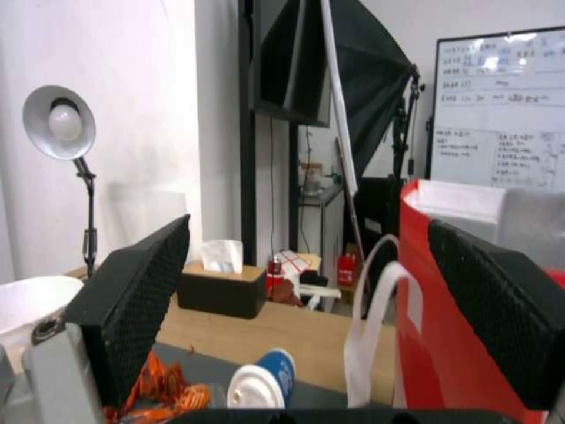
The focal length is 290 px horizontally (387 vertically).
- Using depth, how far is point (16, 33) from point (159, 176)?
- 699 mm.
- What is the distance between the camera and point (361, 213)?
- 2681 mm.
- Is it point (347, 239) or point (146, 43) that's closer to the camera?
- Point (146, 43).
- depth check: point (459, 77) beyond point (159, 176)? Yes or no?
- Yes.
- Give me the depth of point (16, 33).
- 1010 mm.
